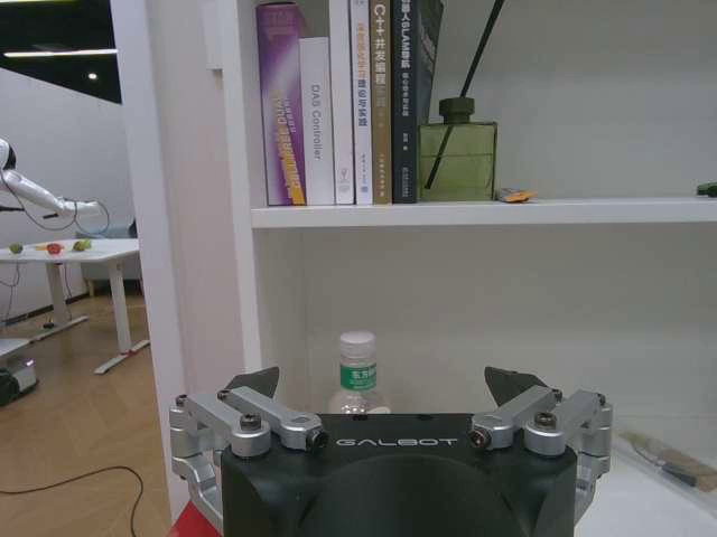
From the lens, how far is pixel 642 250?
24.99 inches

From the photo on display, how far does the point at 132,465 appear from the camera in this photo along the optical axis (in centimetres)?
182.6

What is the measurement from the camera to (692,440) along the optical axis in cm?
62.1

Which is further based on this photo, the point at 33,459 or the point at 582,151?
the point at 33,459

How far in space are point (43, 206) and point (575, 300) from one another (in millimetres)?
2773

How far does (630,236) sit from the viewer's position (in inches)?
24.89

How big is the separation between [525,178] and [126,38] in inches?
23.90

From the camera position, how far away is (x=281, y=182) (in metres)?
0.474

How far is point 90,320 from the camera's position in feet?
12.675

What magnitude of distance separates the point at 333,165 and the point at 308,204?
0.161ft

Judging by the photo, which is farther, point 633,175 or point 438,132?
point 633,175

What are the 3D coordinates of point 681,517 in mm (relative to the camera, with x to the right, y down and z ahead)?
(354, 267, 482)

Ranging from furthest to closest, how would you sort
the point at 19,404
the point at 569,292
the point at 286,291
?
1. the point at 19,404
2. the point at 569,292
3. the point at 286,291

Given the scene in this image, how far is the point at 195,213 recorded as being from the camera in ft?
2.236

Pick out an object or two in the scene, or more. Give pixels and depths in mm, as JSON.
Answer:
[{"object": "green diffuser bottle", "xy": [458, 157], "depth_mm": 508}]

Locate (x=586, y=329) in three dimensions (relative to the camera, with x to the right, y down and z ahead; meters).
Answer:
(0.342, 0.083, 0.663)

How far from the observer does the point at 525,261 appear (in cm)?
64.9

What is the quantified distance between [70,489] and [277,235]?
1773 mm
